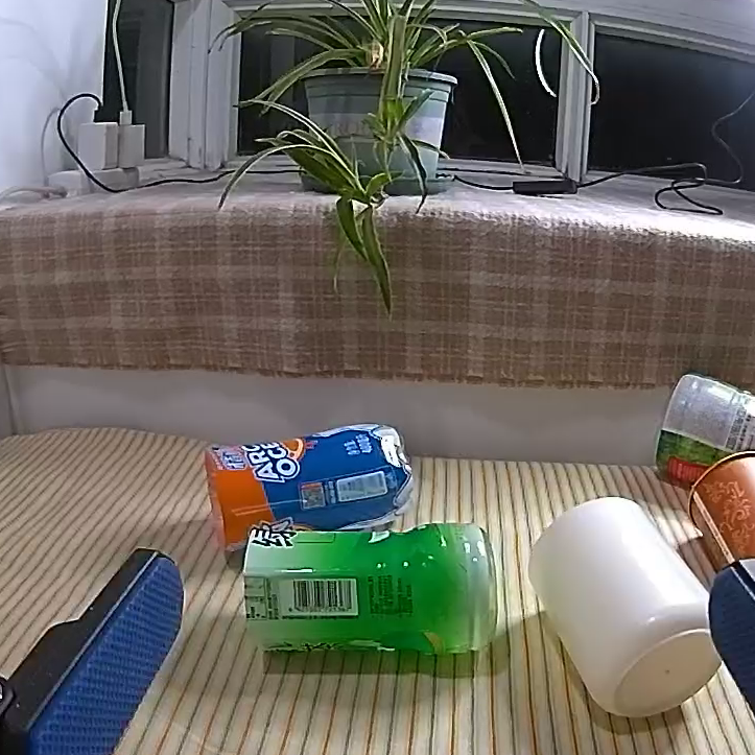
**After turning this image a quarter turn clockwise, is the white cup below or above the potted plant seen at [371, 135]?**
Below

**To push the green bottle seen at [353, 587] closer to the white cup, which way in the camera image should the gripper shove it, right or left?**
Right

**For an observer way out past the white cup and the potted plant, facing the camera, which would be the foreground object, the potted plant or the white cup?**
The potted plant

